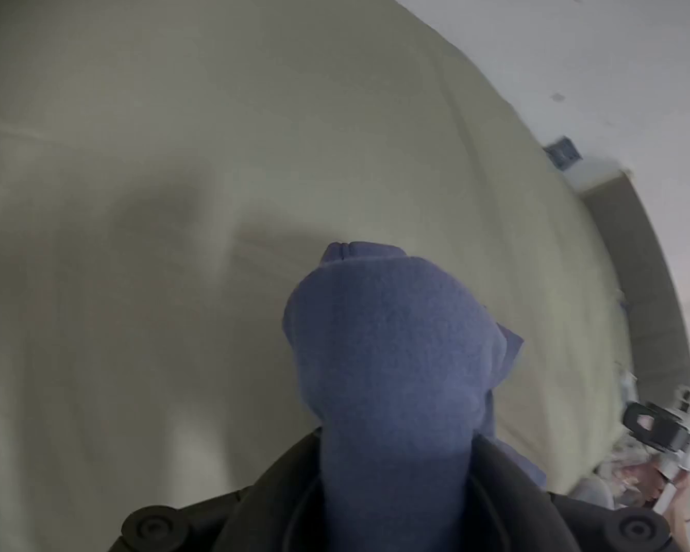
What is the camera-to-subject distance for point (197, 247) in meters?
0.150

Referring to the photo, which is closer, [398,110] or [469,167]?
[398,110]

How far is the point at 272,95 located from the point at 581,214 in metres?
1.128

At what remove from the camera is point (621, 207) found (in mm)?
965

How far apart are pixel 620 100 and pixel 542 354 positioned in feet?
4.101

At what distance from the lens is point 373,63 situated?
32.1 cm

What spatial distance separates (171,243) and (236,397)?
0.286ft

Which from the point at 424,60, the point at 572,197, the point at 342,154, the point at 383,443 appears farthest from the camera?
the point at 572,197

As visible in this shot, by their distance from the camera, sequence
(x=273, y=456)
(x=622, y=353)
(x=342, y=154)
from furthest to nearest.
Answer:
(x=622, y=353), (x=342, y=154), (x=273, y=456)

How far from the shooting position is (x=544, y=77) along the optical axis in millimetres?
746

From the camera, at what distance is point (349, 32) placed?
1.058 feet

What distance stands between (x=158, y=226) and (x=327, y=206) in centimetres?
11.3

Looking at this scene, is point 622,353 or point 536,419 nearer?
point 536,419

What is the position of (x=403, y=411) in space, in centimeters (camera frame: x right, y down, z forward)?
(1.5, 3.7, 7.3)

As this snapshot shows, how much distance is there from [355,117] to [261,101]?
0.308ft

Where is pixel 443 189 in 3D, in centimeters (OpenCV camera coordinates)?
(10.4, -9.4, 29.4)

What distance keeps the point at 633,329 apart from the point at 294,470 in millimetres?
1405

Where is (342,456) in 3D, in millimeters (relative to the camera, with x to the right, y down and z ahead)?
(-3, 51, 74)

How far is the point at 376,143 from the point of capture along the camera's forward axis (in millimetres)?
258

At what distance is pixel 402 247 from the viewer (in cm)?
23.0

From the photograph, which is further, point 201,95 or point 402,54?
point 402,54

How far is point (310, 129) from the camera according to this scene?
221 millimetres

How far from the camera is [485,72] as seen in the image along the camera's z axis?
80.9cm
